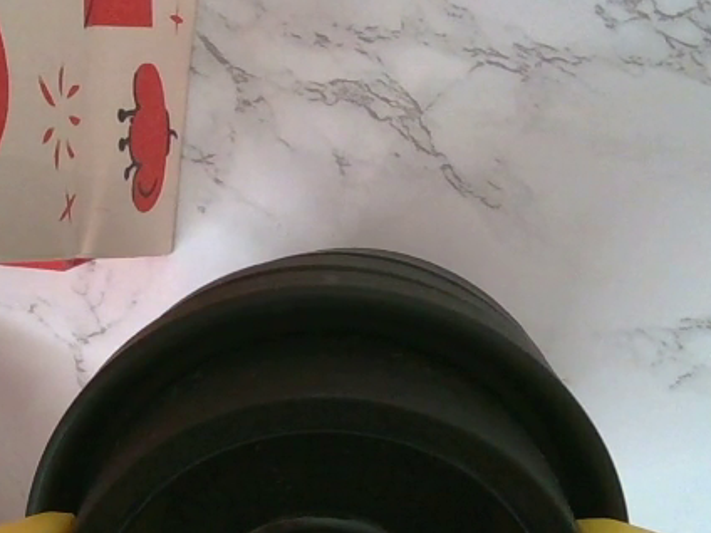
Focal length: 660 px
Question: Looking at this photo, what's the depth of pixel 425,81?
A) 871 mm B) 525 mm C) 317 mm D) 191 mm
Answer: D)

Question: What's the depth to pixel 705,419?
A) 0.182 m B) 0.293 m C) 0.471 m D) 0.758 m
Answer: A)

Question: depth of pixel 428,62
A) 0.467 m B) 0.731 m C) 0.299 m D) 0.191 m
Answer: D)

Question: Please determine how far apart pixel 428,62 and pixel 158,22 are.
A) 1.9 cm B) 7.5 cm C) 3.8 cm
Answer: B)

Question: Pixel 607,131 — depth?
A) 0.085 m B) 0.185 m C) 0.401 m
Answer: B)

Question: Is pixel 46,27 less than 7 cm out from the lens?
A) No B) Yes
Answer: A)

